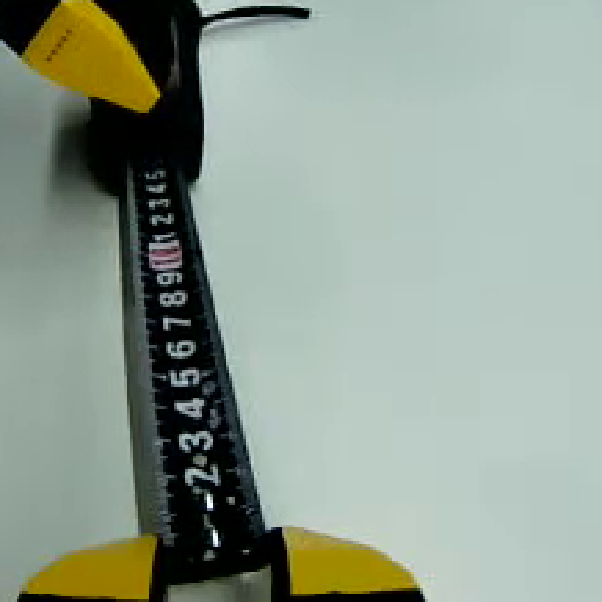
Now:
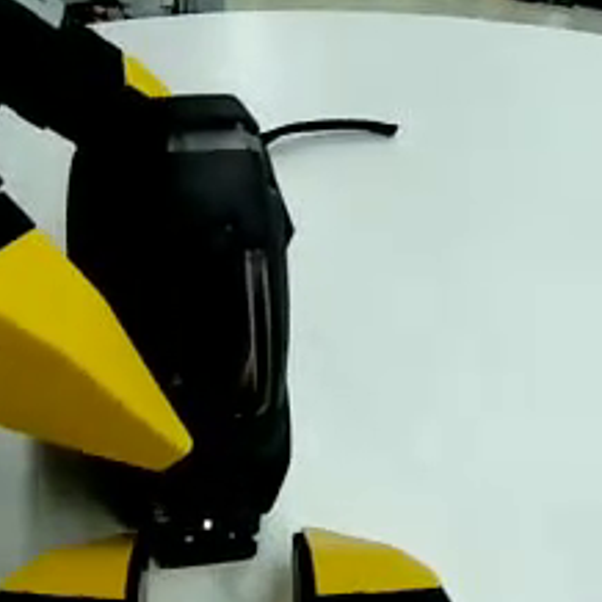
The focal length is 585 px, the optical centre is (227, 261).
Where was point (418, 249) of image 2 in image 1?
[314, 76]
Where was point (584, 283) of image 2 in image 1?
[441, 95]
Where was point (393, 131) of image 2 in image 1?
[310, 16]
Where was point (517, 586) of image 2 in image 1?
[363, 230]
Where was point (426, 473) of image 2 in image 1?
[302, 175]
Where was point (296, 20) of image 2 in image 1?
out of view
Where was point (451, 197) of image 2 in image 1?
[346, 51]
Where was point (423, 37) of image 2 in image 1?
out of view
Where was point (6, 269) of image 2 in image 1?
[59, 3]
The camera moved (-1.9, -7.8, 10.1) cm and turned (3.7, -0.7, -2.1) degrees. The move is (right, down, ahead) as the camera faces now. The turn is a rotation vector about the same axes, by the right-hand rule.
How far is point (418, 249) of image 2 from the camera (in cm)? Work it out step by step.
Same point in image 1: (314, 76)
Lens distortion: too large to triangulate
Estimated depth ≈ 22.4 cm
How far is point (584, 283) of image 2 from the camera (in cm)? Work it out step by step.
Same point in image 1: (441, 95)
Lens distortion: too large to triangulate
Estimated depth ≈ 20.8 cm
